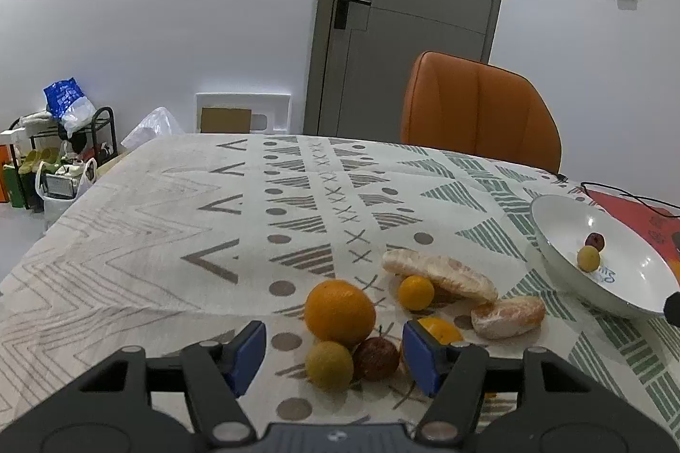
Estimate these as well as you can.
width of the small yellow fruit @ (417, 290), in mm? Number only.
26
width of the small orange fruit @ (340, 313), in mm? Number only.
40
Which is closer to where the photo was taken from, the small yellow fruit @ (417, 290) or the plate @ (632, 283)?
small yellow fruit
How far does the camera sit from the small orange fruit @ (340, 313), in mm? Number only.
188
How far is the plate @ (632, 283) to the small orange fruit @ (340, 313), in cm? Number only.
34.3
